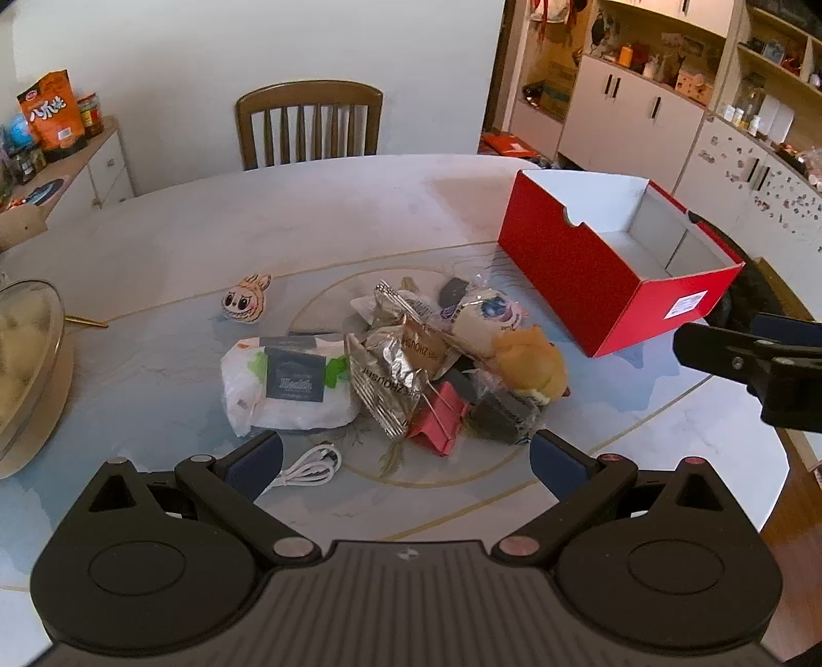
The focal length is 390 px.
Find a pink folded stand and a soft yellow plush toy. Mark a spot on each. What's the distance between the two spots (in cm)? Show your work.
Pink folded stand: at (437, 420), depth ≈ 28.3 cm
Soft yellow plush toy: at (531, 361), depth ≈ 27.8 cm
Offset across the image ≈ 8.3 cm
Depth offset = 28.3 - 27.8 = 0.5 cm
Total distance = sqrt(offset across the image^2 + depth offset^2) = sqrt(8.3^2 + 0.5^2) = 8.3 cm
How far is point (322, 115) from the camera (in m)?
1.062
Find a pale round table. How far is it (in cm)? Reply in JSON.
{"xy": [205, 231], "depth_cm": 45.0}
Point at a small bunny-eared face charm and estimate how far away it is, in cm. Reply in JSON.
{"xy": [246, 305], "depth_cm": 33.8}
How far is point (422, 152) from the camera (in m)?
1.317
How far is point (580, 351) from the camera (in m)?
0.373
